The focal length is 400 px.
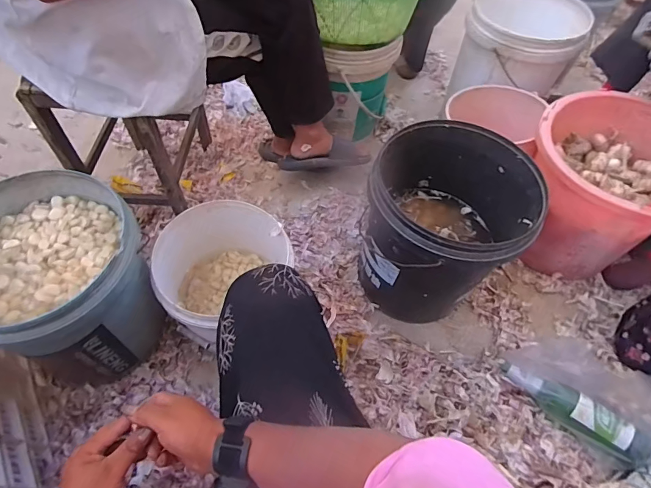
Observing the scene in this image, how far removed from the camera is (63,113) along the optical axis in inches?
44.88

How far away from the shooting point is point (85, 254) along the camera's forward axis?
0.660 m

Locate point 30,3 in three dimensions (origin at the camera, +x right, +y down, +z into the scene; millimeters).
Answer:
(-426, -346, 548)

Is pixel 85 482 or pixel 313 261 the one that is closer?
pixel 85 482

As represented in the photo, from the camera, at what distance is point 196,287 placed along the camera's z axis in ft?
2.858

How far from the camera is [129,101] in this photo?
2.309ft

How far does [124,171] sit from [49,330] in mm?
699

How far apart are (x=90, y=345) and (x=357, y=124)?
90.5 cm

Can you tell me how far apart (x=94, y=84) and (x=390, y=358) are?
780 mm

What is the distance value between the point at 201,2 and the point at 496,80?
789mm

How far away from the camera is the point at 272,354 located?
45.2 cm

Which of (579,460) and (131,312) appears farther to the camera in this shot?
(579,460)

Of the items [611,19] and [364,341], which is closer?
[364,341]

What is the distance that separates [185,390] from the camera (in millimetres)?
833

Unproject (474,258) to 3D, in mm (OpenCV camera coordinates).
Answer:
(242, 25, 672)

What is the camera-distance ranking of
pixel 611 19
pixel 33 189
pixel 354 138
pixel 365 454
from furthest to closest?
pixel 611 19 > pixel 354 138 > pixel 33 189 > pixel 365 454

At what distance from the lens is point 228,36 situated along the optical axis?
780 millimetres

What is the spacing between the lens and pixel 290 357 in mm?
451

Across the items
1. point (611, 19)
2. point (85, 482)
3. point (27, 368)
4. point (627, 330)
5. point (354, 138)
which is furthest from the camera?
point (611, 19)

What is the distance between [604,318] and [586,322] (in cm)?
5.0

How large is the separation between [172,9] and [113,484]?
2.314ft

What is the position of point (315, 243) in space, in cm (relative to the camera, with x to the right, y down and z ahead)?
(-3.1, -0.1, 105.1)

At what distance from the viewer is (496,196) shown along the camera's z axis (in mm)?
866
